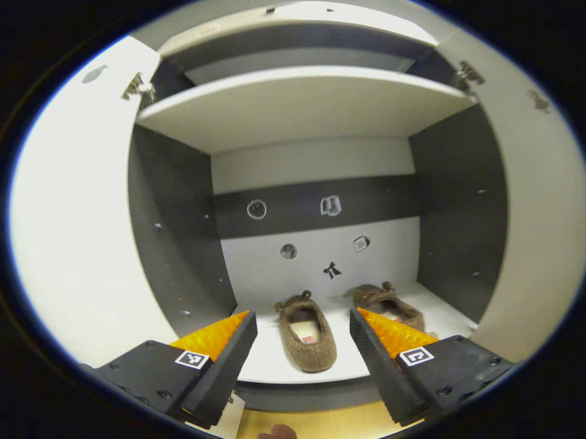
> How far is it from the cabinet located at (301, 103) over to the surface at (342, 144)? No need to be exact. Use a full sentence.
The surface at (342, 144) lies at a distance from the cabinet located at (301, 103) of about 192 mm.
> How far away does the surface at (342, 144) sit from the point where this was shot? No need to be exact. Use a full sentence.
The estimated depth of the surface at (342, 144) from the camera is 396 mm.
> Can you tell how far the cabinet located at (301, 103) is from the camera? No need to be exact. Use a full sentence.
Looking through the camera, the cabinet located at (301, 103) is about 231 mm away.
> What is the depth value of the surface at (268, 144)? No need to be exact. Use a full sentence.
The range from the camera to the surface at (268, 144) is 399 mm.
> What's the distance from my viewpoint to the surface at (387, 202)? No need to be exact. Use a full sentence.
The range from the camera to the surface at (387, 202) is 406 mm.
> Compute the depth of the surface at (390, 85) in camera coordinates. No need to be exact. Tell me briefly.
The depth of the surface at (390, 85) is 170 mm.
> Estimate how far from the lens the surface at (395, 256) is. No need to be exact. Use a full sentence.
The distance between the lens and the surface at (395, 256) is 418 mm.
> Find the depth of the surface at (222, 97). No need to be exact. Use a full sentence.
From where the picture was taken, the surface at (222, 97) is about 186 mm away.
